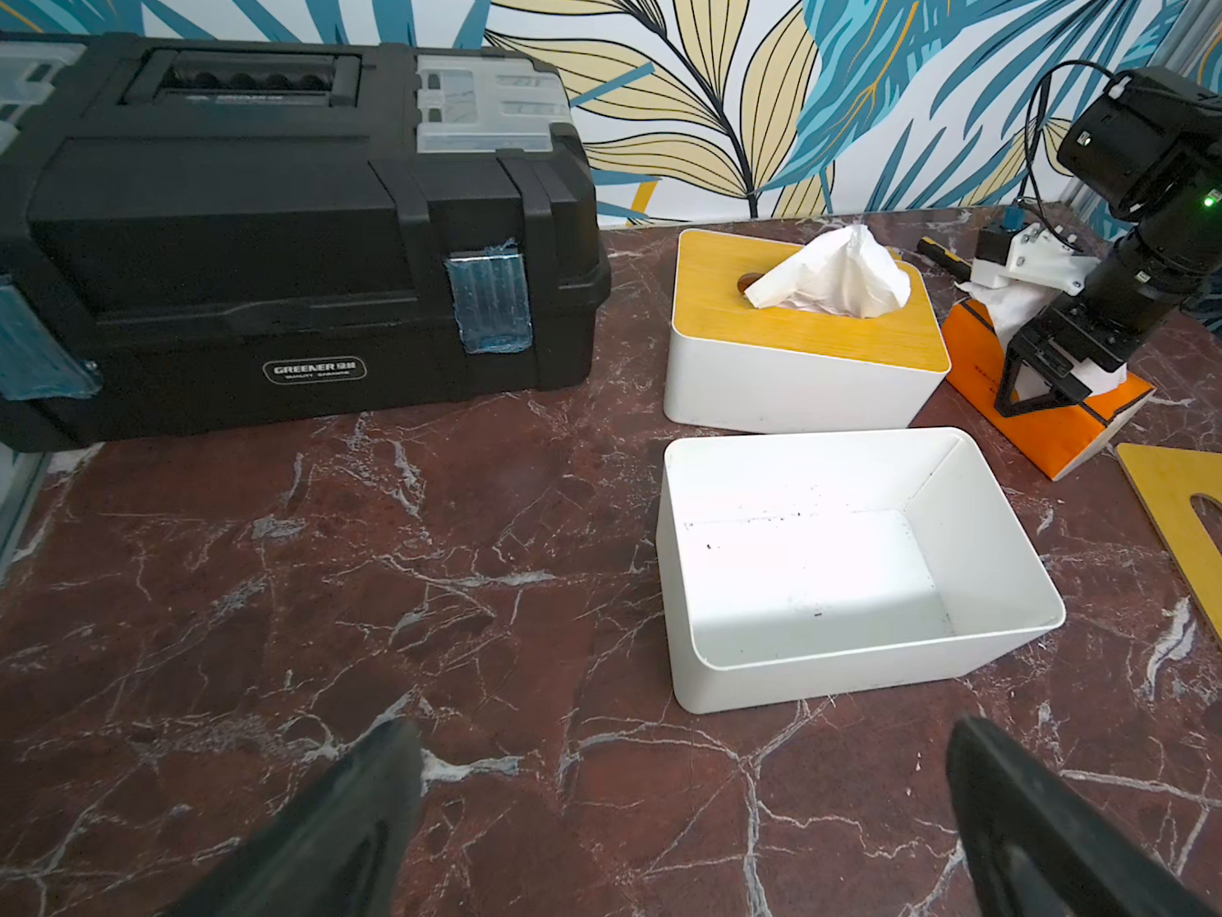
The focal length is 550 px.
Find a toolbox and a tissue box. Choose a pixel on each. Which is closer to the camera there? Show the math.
Toolbox: at (209, 233), depth ≈ 29.6 cm
Tissue box: at (778, 370), depth ≈ 41.3 cm
Comparison: 29.6 < 41.3
Closer: toolbox
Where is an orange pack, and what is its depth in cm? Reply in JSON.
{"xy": [1063, 435], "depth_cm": 46.5}
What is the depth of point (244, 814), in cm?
27.8
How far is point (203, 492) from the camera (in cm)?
37.5
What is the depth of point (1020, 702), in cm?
36.7
